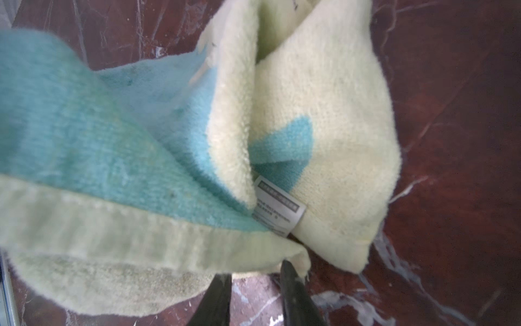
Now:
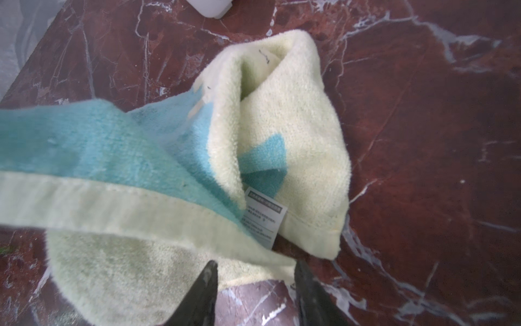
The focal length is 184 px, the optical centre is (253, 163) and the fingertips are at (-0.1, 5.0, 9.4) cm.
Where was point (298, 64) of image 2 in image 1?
[343, 10]
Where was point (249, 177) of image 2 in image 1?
[260, 166]
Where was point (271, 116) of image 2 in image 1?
[297, 90]
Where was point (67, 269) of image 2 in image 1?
[35, 268]
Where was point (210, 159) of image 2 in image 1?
[211, 149]
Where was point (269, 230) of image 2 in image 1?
[282, 228]
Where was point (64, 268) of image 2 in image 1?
[31, 268]
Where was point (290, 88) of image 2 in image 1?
[328, 48]
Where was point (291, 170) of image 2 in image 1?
[314, 161]
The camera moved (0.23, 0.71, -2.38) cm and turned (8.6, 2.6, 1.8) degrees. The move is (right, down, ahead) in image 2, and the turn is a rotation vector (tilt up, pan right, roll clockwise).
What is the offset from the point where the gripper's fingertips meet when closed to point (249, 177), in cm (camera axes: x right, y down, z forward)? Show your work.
Match in image 1: (260, 166)
Lens distortion: small
Without the rotation = (260, 166) rotated by (-8.6, -2.6, -1.8) degrees = (252, 194)
Parallax in y = 194 - 177 = 17 px
Pixels from centre = 194 - 163 = 31 px
Depth = (focal length × move down - pixels from centre × move ahead) / parallax = (184 × 0.71 - 31 × (-2.38)) / 17 = (130.64 - (-73.78)) / 17 = 204.42 / 17 = 12.0 cm
Right of the camera = (x - centre x) × depth / focal length = (249 - 253) × 12.0 / 184 = -0.3 cm
Down from the camera = (y - centre y) × depth / focal length = (177 - 163) × 12.0 / 184 = 0.9 cm
From the fingertips = (right, down, depth) - fingertips = (-0.3, 0.9, 12.0) - (-0.1, 5.0, 9.4) = (-0.2, -4.1, 2.6) cm
Would the fingertips close on that exact spot? no
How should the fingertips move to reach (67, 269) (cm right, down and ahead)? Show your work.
Match in image 1: (35, 268)
Lens distortion: small
Without the rotation = (35, 268) rotated by (-8.6, -2.6, -1.8) degrees = (-9, 325)
Parallax in x = -9 - 67 = -76 px
Pixels from centre = -9 - 253 = -262 px
Depth = (focal length × move right - pixels from centre × move ahead) / parallax = (184 × 0.23 - (-262) × (-2.38)) / (-76) = (42.32 - 623.56) / (-76) = -581.24 / (-76) = 7.6 cm
Right of the camera ≈ -7.7 cm
Down from the camera ≈ 4.1 cm
From the fingertips = (right, down, depth) - fingertips = (-7.7, 4.1, 7.6) - (-0.1, 5.0, 9.4) = (-7.6, -0.9, -1.8) cm
Would the fingertips close on that exact spot? no
